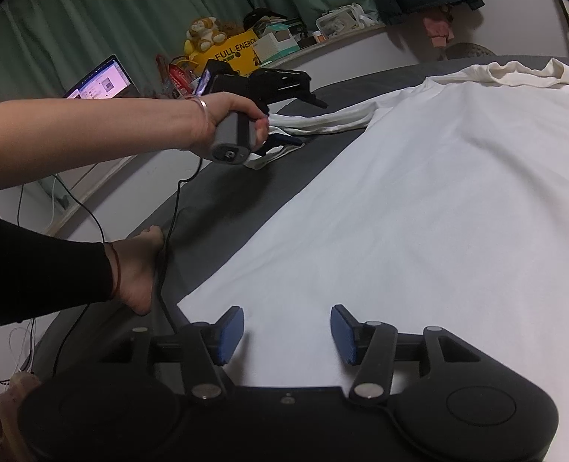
| depth of pixel column 180, row 80 | 41.6 in |
| pixel column 275, row 210 camera depth | 11.9 in |
| pixel column 479, row 69 vs pixel column 356, row 415 closest | Pixel column 356, row 415 |
| d(pixel column 275, row 210, pixel column 378, row 60) | 47.8 in |
| pixel column 180, row 80 / pixel column 258, row 127 distance | 40.7 in |
